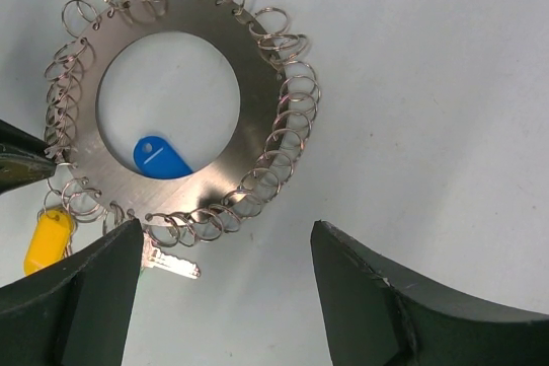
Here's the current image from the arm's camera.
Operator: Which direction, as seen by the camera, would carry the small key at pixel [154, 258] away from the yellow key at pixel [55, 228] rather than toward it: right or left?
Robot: right
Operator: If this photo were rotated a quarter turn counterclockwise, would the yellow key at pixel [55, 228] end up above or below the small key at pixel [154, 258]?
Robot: below
